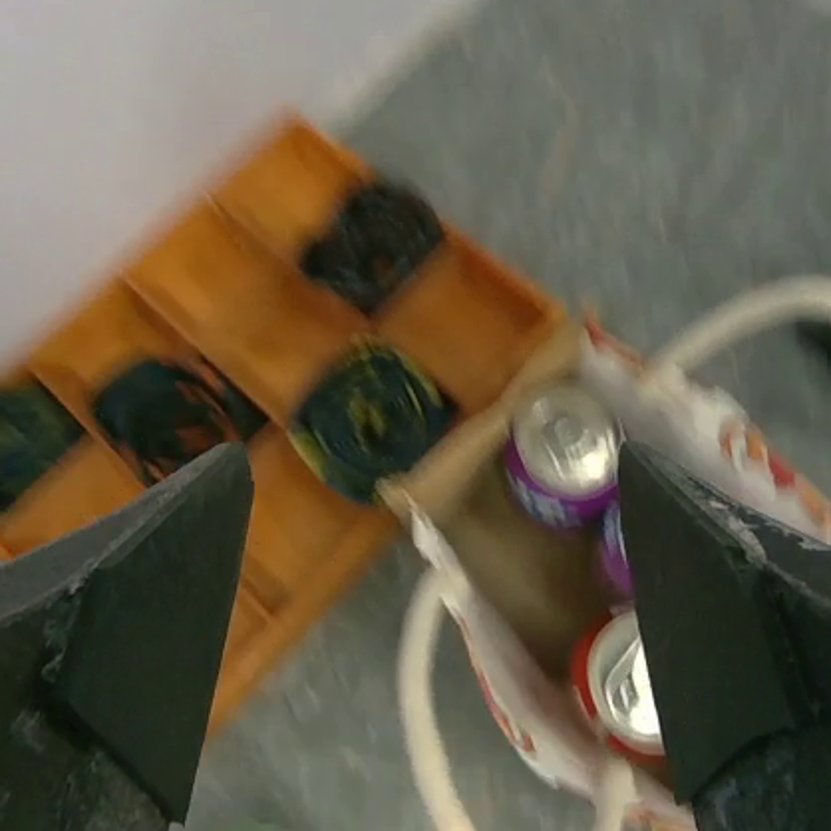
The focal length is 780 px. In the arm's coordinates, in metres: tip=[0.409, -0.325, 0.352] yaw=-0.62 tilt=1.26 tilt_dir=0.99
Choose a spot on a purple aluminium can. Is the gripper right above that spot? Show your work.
Purple aluminium can: pixel (563, 438)
Going straight down, the gripper lands at: (496, 595)
Offset right in the picture ≈ 0.040 m
Offset up in the picture ≈ 0.068 m
Picture right, in the arm's axes = (cos(yaw), sin(yaw)) = (cos(-0.62), sin(-0.62)) = (0.814, -0.581)
Picture up, in the arm's axes = (-sin(yaw), cos(yaw)) = (0.581, 0.814)
Move = offset right × picture right + offset up × picture up = 0.040 × (0.814, -0.581) + 0.068 × (0.581, 0.814) = (0.072, 0.032) m
New position = tip + move = (0.409, -0.325) + (0.072, 0.032) = (0.481, -0.293) m
Distance to move = √(0.072² + 0.032²) = 0.079 m
Lined up (within 0.02 m)? 0.079 ≥ 0.02, so no
